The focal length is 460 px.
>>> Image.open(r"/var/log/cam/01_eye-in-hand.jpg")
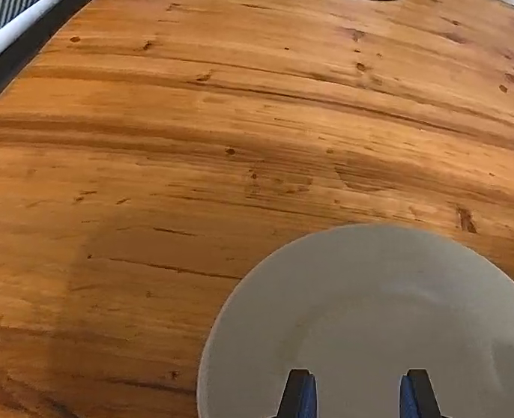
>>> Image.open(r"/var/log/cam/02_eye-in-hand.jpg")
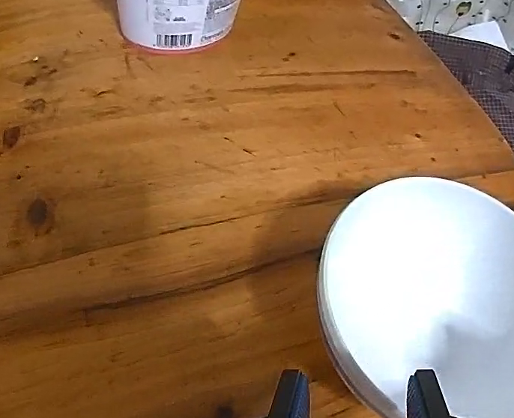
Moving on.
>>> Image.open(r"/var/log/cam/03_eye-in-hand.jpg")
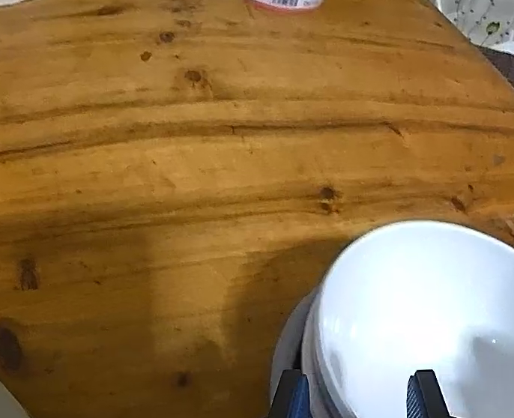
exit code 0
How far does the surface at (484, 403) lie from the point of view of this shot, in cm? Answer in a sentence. In camera coordinates, the surface at (484, 403) has a depth of 13.9cm.
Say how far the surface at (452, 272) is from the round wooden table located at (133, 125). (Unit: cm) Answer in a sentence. As the crow flies, the surface at (452, 272) to the round wooden table located at (133, 125) is 21.5cm.
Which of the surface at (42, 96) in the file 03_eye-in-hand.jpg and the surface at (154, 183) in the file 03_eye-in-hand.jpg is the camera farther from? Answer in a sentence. Given the surface at (42, 96) in the file 03_eye-in-hand.jpg and the surface at (154, 183) in the file 03_eye-in-hand.jpg, the farther one from the lens is the surface at (42, 96) in the file 03_eye-in-hand.jpg.
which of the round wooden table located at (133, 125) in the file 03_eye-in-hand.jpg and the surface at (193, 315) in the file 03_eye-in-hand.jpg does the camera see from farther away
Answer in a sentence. From the camera's viewpoint, the farther of the round wooden table located at (133, 125) in the file 03_eye-in-hand.jpg and the surface at (193, 315) in the file 03_eye-in-hand.jpg is the round wooden table located at (133, 125) in the file 03_eye-in-hand.jpg.
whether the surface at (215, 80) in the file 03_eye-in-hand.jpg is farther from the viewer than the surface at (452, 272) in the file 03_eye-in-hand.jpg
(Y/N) Y.
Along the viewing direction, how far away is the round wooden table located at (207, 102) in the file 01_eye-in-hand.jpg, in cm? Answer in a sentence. Seen from the camera, the round wooden table located at (207, 102) in the file 01_eye-in-hand.jpg lies at a depth of 30.8cm.
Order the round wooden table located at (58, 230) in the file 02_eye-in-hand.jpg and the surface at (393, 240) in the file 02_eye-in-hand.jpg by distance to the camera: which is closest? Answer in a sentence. Comparing how far the round wooden table located at (58, 230) in the file 02_eye-in-hand.jpg and the surface at (393, 240) in the file 02_eye-in-hand.jpg are from the camera, the nearer is the surface at (393, 240) in the file 02_eye-in-hand.jpg.
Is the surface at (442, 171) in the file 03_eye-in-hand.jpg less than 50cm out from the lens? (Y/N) Y.
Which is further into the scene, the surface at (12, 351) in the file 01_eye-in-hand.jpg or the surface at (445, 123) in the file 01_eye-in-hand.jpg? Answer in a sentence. Between the surface at (12, 351) in the file 01_eye-in-hand.jpg and the surface at (445, 123) in the file 01_eye-in-hand.jpg, the greater distance from the camera belongs to the surface at (445, 123) in the file 01_eye-in-hand.jpg.
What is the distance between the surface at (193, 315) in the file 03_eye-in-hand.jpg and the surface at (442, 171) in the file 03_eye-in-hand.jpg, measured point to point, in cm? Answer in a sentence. The distance of the surface at (193, 315) in the file 03_eye-in-hand.jpg from the surface at (442, 171) in the file 03_eye-in-hand.jpg is about 19.9cm.
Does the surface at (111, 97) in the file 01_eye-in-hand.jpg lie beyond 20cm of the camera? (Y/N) Y.
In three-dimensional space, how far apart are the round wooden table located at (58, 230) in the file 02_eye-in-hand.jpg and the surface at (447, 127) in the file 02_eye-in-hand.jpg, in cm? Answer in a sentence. The distance of the round wooden table located at (58, 230) in the file 02_eye-in-hand.jpg from the surface at (447, 127) in the file 02_eye-in-hand.jpg is about 26.4cm.
